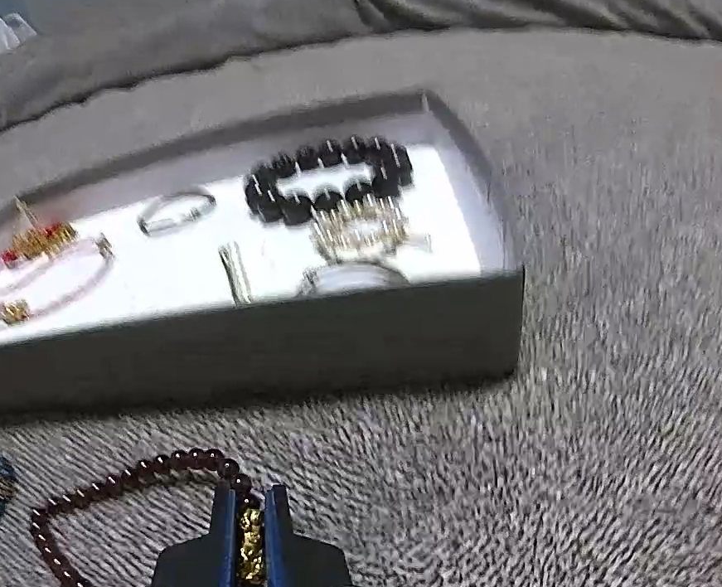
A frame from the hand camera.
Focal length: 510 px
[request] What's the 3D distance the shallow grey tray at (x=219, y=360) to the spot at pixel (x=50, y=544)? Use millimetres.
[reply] 74 millimetres
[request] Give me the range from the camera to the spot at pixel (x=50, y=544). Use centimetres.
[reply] 11.1 centimetres
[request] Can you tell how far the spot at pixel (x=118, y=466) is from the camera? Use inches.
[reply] 5.3 inches
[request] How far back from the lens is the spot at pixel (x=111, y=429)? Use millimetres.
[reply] 147 millimetres
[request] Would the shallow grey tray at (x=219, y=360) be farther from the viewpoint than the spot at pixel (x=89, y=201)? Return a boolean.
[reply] false
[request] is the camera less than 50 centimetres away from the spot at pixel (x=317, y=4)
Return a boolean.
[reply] false
